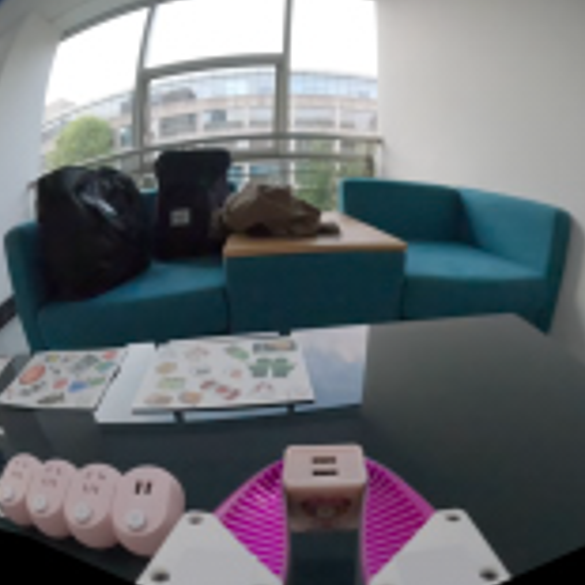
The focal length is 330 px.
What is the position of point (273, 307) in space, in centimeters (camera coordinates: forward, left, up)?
(80.8, 4.6, -3.6)

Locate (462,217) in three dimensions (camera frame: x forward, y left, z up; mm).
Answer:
(1420, -806, 387)

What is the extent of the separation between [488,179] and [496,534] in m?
1.58

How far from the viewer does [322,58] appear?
244.2 cm

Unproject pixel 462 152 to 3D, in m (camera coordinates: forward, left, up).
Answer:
(1.500, -0.890, 0.787)

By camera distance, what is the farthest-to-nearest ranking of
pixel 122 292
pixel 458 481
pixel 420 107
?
pixel 420 107 > pixel 122 292 > pixel 458 481

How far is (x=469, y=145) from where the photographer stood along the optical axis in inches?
55.83

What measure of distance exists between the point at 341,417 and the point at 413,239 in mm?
1231

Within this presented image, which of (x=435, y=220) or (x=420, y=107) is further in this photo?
(x=420, y=107)

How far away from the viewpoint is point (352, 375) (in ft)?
1.26

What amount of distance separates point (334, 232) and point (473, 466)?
2.399 feet

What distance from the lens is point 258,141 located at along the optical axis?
258.8cm

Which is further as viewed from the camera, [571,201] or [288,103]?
[288,103]

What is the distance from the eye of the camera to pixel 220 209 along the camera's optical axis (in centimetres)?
98.7

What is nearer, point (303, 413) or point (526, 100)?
point (303, 413)

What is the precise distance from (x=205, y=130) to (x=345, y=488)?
10.092 feet

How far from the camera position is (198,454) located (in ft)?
0.88

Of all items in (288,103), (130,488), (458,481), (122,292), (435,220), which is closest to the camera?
(130,488)

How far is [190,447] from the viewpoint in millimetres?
276

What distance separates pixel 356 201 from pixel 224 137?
5.581 ft

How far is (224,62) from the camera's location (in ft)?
7.90

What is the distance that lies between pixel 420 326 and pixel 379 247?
1.102 ft

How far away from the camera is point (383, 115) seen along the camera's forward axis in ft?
8.10
